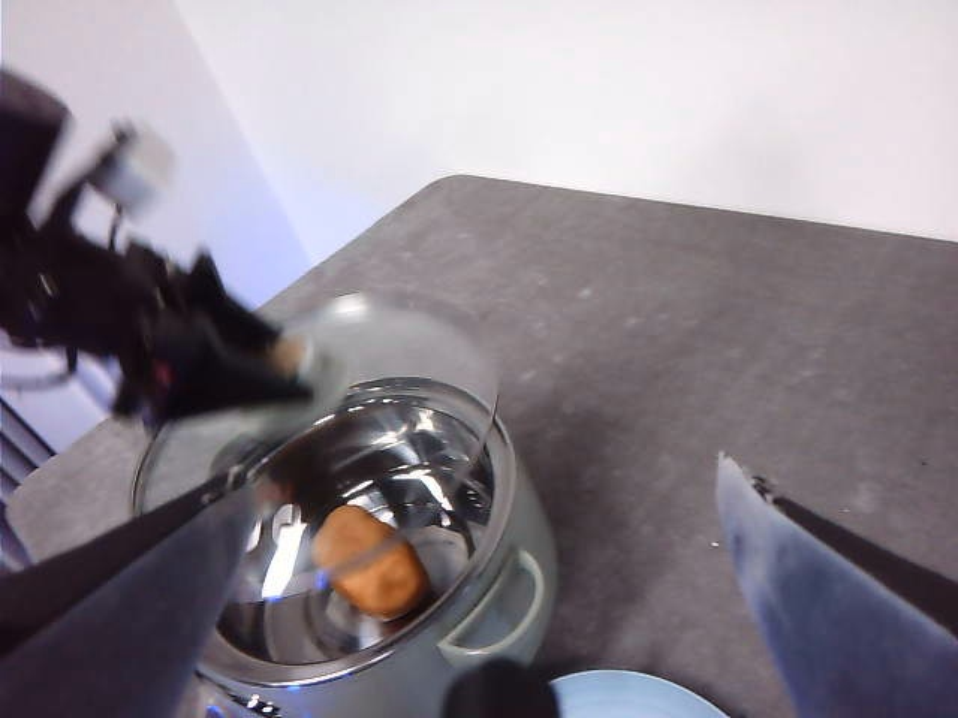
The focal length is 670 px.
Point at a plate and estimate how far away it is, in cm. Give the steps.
Pixel: (590, 694)
Edges: (556, 694), (695, 694)
Size in pixels = 695 - 556 = 139 px
Real size ~ 8.6 cm
Distance = focal length * real size / size in pixels = 670 * 8.6 / 139 = 41.5 cm
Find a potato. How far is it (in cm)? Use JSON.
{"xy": [386, 587], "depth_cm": 44.1}
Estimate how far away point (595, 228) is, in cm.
89.4
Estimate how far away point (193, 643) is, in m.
0.106
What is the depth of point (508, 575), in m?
0.395
